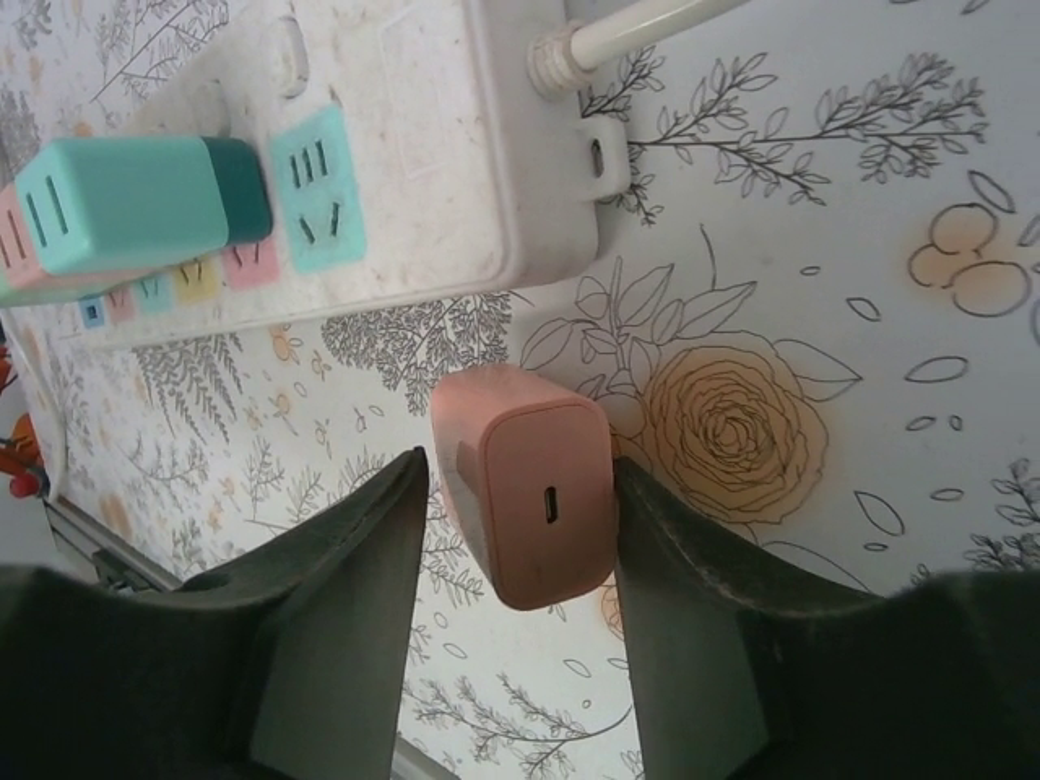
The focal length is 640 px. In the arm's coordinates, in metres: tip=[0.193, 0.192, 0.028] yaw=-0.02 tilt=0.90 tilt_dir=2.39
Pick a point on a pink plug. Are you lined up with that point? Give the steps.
Pink plug: at (528, 520)
Spot straight below the gripper: (515, 469)
Error right in the picture: about 0.020 m
Error up in the picture: about 0.002 m
Picture right, in the arm's axes = (cos(yaw), sin(yaw)) = (cos(-0.02), sin(-0.02)) = (1.000, -0.020)
Picture up, in the arm's axes = (-sin(yaw), cos(yaw)) = (0.020, 1.000)
Move = error right * picture right + error up * picture up = 0.020 * (1.000, -0.020) + 0.002 * (0.020, 1.000) = (0.020, 0.002) m
New position = tip + move = (0.193, 0.192) + (0.020, 0.002) = (0.213, 0.194) m
Length of the move = sqrt(0.020^2 + 0.002^2) = 0.02010 m
Lined up (within 0.02 m)? 0.02010 >= 0.02, so no
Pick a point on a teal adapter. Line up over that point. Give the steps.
Teal adapter: at (122, 203)
Spot straight below the gripper: (515, 469)
Error right in the picture: about -0.072 m
Error up in the picture: about 0.059 m
Picture right, in the arm's axes = (cos(yaw), sin(yaw)) = (cos(-0.02), sin(-0.02)) = (1.000, -0.020)
Picture up, in the arm's axes = (-sin(yaw), cos(yaw)) = (0.020, 1.000)
Move = error right * picture right + error up * picture up = -0.072 * (1.000, -0.020) + 0.059 * (0.020, 1.000) = (-0.071, 0.060) m
New position = tip + move = (0.193, 0.192) + (-0.071, 0.060) = (0.122, 0.252) m
Length of the move = sqrt((-0.071)^2 + 0.060^2) = 0.093 m
Already lined up (within 0.02 m)? 0.093 >= 0.02, so no
